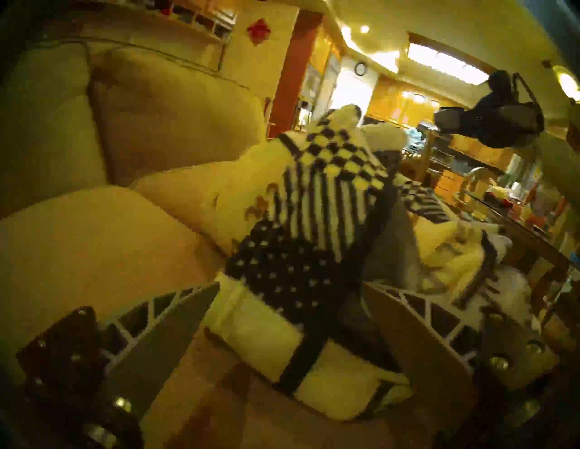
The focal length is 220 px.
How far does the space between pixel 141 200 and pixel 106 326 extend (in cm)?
30.6

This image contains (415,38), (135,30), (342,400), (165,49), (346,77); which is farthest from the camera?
(346,77)

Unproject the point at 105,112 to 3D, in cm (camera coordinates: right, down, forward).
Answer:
(-35.7, -21.9, 35.5)

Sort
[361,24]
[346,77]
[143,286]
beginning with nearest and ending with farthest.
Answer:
[143,286] → [361,24] → [346,77]

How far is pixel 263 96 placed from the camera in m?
2.498

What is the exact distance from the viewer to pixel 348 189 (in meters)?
0.138

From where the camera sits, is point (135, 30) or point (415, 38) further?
point (415, 38)

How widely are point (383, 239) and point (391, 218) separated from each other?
15mm

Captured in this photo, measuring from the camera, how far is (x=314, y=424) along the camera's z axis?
11.0 centimetres

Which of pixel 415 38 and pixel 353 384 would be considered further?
pixel 415 38

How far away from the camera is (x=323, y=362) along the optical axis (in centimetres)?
11.6

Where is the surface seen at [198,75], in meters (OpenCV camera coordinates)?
(-0.245, -0.404, 0.537)

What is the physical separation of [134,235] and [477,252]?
1.046ft

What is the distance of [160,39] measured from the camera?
1.610 metres

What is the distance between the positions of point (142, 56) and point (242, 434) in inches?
24.68

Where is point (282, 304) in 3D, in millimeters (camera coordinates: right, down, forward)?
(-4, 45, 122)

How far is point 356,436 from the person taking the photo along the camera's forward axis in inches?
4.14

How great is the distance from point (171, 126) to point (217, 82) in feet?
0.829

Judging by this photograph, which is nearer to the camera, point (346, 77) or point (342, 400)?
point (342, 400)

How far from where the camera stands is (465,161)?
4418 millimetres

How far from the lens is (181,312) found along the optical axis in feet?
0.263

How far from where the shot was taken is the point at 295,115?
11.225 feet

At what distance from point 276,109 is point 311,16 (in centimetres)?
150.5
